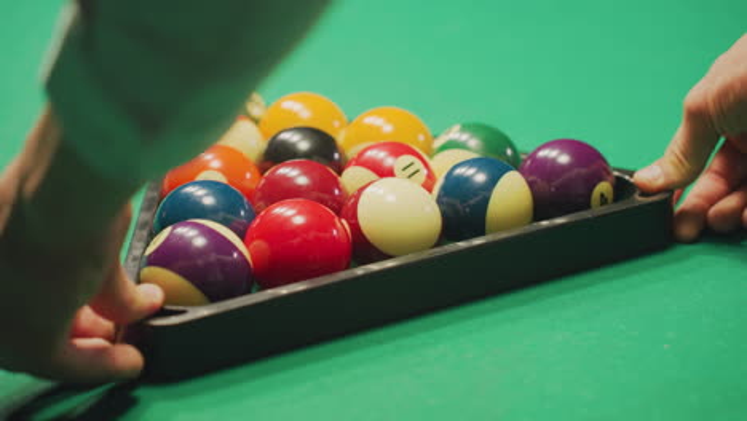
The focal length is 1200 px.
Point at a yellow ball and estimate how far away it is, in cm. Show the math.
Location: (387, 129)
Opposite edges: (343, 131), (428, 129)
Size in pixels = sqrt((428 - 343)**2 + (131 - 129)**2) = 85 px
Physical size ~ 5.7 cm
Depth = focal length * physical size / size in pixels = 1200 * 5.7 / 85 = 80.5 cm
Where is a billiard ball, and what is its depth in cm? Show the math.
Location: (197, 263)
Opposite edges: (142, 259), (251, 268)
Size in pixels = sqrt((251 - 142)**2 + (268 - 259)**2) = 109 px
Physical size ~ 5.5 cm
Depth = focal length * physical size / size in pixels = 1200 * 5.5 / 109 = 60.6 cm
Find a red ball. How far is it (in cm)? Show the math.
Location: (297, 243)
Opposite edges: (248, 249), (348, 235)
Size in pixels = sqrt((348 - 248)**2 + (249 - 235)**2) = 101 px
Physical size ~ 5.4 cm
Depth = focal length * physical size / size in pixels = 1200 * 5.4 / 101 = 64.2 cm
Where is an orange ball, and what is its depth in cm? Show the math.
Location: (216, 171)
Opposite edges: (163, 177), (257, 169)
Size in pixels = sqrt((257 - 163)**2 + (177 - 169)**2) = 94 px
Physical size ~ 5.9 cm
Depth = focal length * physical size / size in pixels = 1200 * 5.9 / 94 = 75.3 cm
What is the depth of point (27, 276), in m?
0.49
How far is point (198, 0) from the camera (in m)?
0.42
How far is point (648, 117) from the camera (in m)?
0.96
